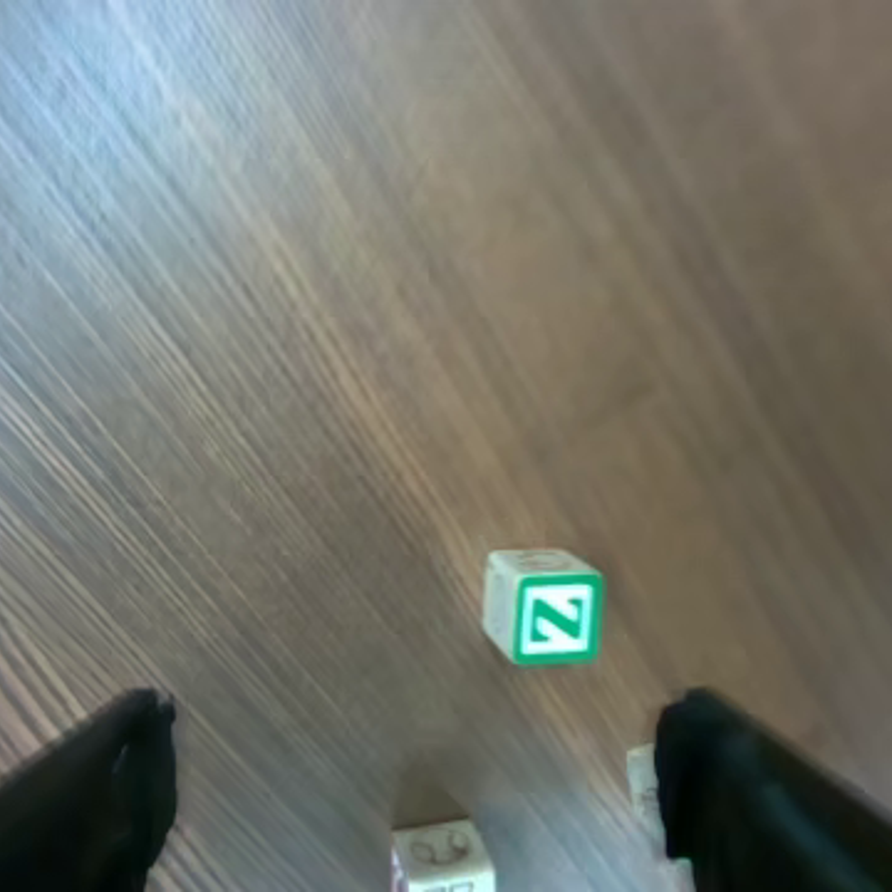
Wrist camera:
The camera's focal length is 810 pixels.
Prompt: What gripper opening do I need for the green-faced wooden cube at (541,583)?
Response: Around 4.0 cm, I'd say.

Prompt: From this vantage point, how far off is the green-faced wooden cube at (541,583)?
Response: 25.7 cm.

